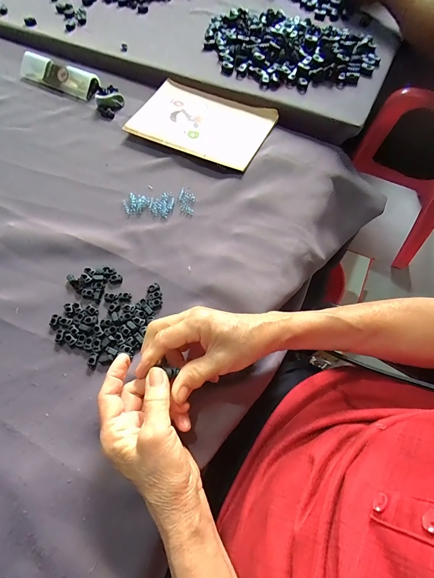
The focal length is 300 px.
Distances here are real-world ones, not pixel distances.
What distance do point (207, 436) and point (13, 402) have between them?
0.201m

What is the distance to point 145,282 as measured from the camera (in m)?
0.364

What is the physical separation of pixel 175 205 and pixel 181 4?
543mm

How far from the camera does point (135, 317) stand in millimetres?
340

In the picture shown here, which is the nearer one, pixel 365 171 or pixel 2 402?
pixel 2 402

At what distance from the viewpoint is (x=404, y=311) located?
30.6 cm

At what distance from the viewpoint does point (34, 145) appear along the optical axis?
1.561ft

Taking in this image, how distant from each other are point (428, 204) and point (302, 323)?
77.4 centimetres

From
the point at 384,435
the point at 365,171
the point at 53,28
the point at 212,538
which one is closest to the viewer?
the point at 212,538

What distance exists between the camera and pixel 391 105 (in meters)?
0.597

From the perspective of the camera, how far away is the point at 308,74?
0.493 metres

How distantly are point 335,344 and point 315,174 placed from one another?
263mm

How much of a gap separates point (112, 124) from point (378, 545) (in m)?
0.607

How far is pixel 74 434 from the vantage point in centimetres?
28.8

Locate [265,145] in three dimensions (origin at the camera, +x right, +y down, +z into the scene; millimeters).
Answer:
(75, -219, 461)

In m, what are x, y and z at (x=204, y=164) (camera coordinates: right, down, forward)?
(-0.019, -0.187, 0.454)

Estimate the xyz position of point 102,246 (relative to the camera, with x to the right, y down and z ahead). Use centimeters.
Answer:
(-14.8, -5.5, 39.1)

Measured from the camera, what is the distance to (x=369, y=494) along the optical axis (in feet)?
0.730

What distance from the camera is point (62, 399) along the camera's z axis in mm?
307

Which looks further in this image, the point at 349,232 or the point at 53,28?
the point at 53,28

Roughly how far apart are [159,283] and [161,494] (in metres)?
0.214

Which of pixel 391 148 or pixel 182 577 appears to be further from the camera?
pixel 391 148

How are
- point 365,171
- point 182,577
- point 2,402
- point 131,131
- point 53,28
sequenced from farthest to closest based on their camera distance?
point 365,171 → point 53,28 → point 131,131 → point 2,402 → point 182,577
